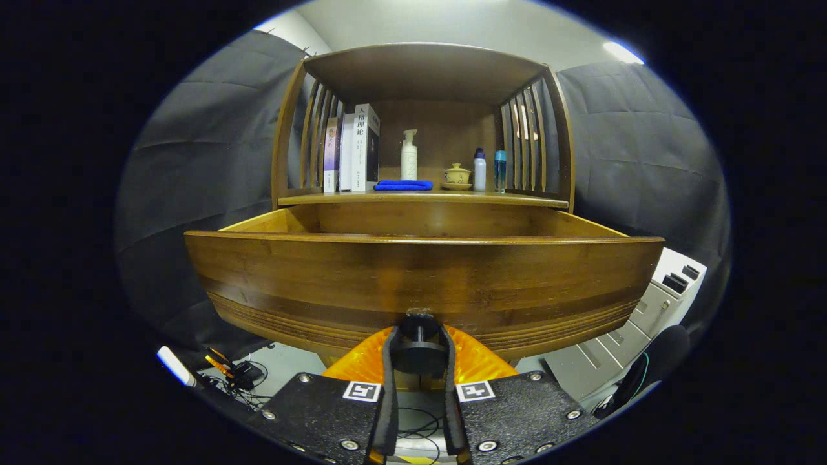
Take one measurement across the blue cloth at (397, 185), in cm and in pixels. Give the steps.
Real span ≈ 13.8 cm
Edges: (376, 185), (432, 185)
Apparent span = 432 − 376 = 56 px
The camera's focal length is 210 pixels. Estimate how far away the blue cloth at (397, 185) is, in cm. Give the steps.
Distance = focal length × real span / apparent span = 210 × 13.8 / 56 = 51.8 cm
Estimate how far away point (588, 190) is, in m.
0.844
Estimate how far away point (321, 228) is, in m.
0.426
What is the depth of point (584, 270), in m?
0.137
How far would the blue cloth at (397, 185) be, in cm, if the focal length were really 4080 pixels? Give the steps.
Distance = focal length × real span / apparent span = 4080 × 13.8 / 56 = 1005.4 cm
